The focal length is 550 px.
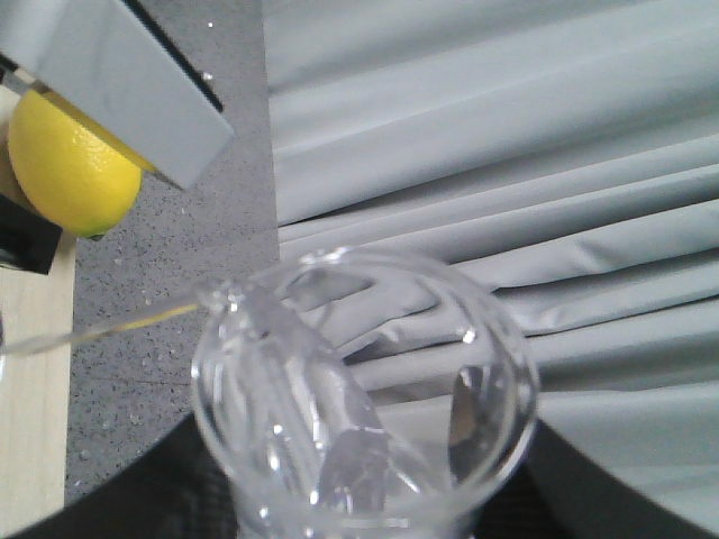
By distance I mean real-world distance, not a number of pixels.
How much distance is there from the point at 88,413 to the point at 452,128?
1.542 feet

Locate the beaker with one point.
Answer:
[365,392]

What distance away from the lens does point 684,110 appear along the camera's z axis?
58.5 centimetres

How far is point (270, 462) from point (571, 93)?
59.9 cm

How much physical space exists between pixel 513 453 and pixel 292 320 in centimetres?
4.1

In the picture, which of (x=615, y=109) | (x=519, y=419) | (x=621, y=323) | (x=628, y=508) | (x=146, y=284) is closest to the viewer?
(x=628, y=508)

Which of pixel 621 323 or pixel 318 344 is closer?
pixel 318 344

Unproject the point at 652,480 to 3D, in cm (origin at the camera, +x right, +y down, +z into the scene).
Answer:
(27.7, 21.4, 53.2)

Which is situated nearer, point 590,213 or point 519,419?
point 519,419

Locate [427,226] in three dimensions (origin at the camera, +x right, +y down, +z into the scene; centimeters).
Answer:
(7.1, -3.5, 61.4)

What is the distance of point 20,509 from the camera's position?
0.881 feet

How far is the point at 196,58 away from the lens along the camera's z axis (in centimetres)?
56.5

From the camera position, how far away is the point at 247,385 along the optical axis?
10.4 centimetres

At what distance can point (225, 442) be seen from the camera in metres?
0.087

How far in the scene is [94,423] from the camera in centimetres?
34.7

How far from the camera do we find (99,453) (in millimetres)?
346

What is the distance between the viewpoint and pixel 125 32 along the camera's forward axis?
10.1 cm

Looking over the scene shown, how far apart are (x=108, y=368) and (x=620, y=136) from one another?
55.1 cm
